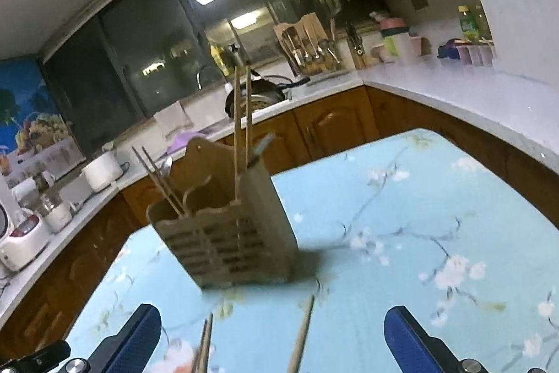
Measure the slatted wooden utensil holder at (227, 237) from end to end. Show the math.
True size ≈ 18.4 cm
Opposite edges: (181, 159), (273, 281)
Size in pixels = √((273 - 181)² + (281 - 159)²) = 153 px
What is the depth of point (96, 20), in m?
1.41
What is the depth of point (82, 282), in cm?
99.8
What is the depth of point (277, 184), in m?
0.53
